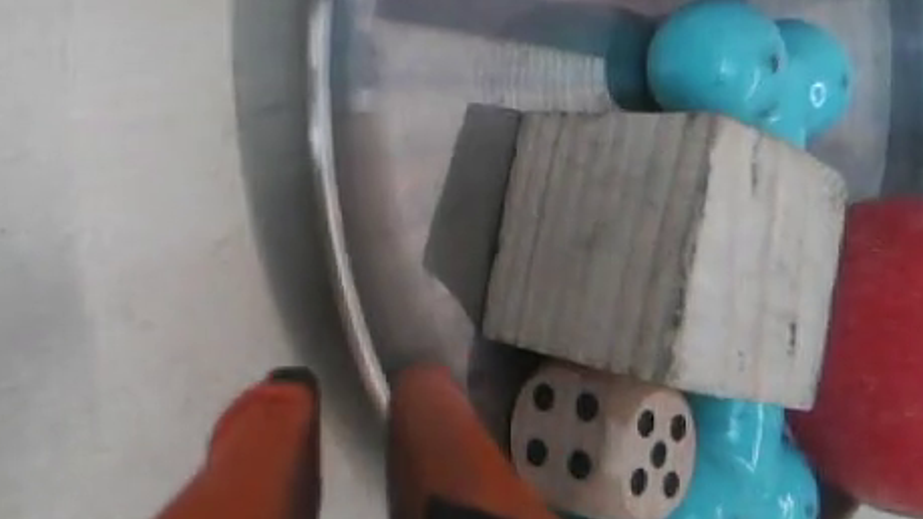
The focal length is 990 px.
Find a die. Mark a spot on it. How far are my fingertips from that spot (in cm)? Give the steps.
Where the fingertips would meet: at (364, 440), depth: about 12.0 cm
Die: at (604, 441), depth: about 20.0 cm
Forward = object depth - fingertip depth = 20.0 - 12.0 = 8.0 cm
Right of the fingertips: about 4.9 cm
Down from the fingertips: about 2.1 cm
Straight-line distance = sqrt(forward^2 + right^2 + down^2) = sqrt(8.0^2 + 4.9^2 + 2.1^2) = 9.6 cm
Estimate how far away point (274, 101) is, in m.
0.184
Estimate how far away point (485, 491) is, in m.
0.087
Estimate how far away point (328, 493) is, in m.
0.195
